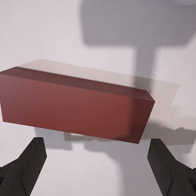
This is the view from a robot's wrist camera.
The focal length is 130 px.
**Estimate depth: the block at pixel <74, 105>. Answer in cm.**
9.7 centimeters

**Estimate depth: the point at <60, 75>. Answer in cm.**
10.9 centimeters

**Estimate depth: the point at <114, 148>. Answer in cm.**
14.2 centimeters

